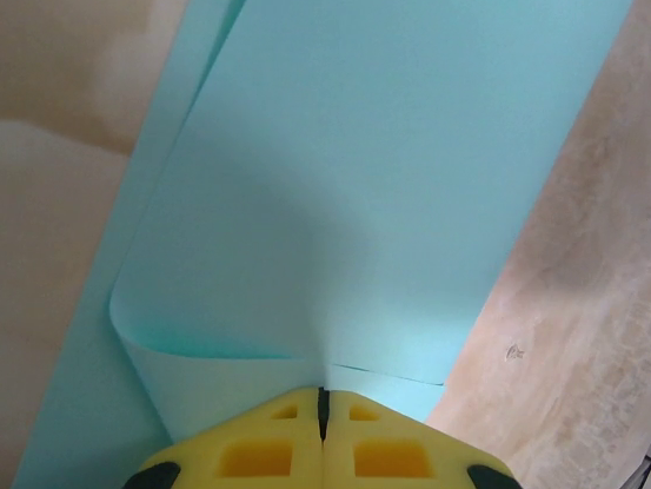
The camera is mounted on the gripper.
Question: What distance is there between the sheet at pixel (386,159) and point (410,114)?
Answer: Looks like 0.009 m.

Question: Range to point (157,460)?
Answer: I'd estimate 0.064 m.

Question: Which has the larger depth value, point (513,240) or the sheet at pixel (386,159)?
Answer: I think point (513,240).

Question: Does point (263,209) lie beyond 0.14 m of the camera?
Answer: No.

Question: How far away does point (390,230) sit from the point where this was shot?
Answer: 0.092 m or so.

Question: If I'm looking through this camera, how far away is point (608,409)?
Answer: Estimated at 0.286 m.

